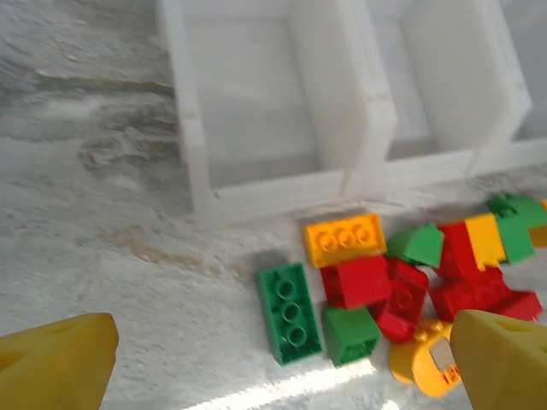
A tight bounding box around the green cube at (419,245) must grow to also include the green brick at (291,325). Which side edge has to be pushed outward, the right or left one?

Left

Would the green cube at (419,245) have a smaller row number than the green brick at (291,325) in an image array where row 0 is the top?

Yes

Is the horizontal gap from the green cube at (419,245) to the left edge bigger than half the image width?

Yes

